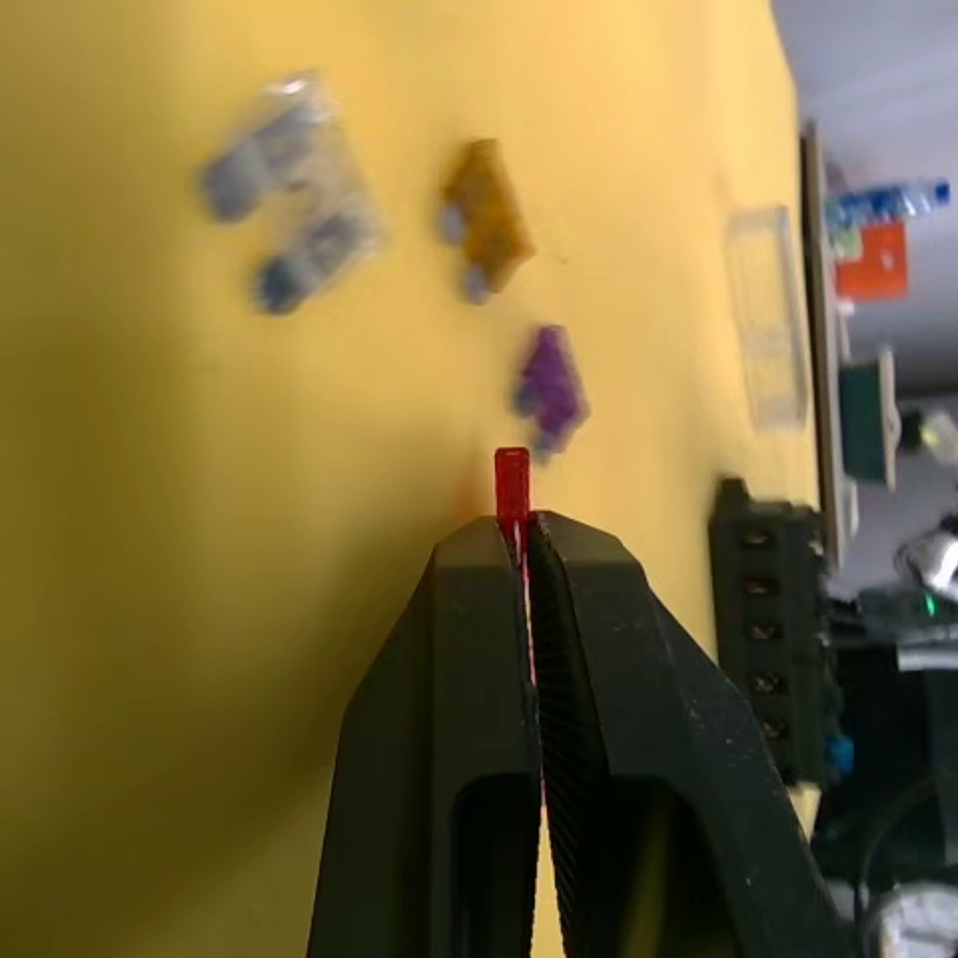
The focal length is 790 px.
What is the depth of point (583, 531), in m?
0.095
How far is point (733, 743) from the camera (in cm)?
6.2
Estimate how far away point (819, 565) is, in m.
0.253
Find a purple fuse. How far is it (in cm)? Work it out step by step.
Location: (547, 394)
Edge pixels: (533, 346), (563, 446)
Size in the image = sqrt((563 - 533)^2 + (446 - 346)^2) = 104 px
Actual size: about 1.9 cm
Distance = focal length * actual size / size in the image = 790 * 1.9 / 104 = 14.4 cm
